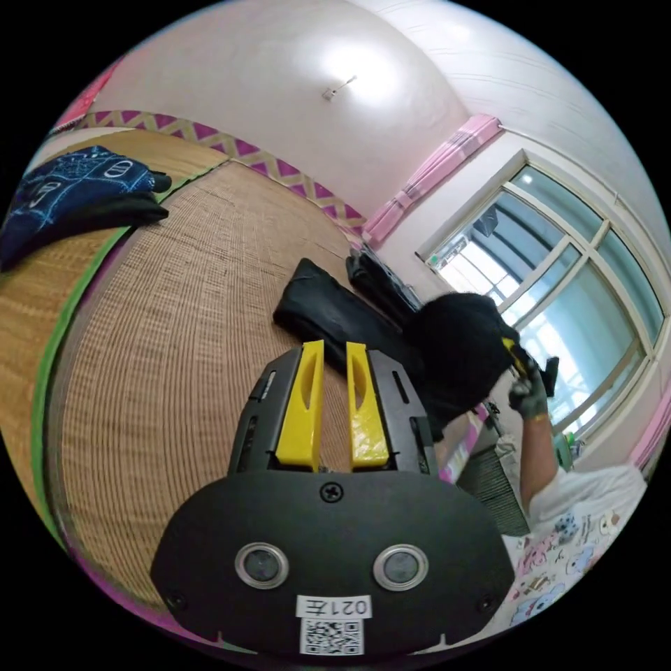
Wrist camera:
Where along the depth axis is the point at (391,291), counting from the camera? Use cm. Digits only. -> 63.7
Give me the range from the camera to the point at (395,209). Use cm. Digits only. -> 167.7
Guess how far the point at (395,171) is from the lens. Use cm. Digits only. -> 158.4
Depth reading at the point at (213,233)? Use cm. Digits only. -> 31.4
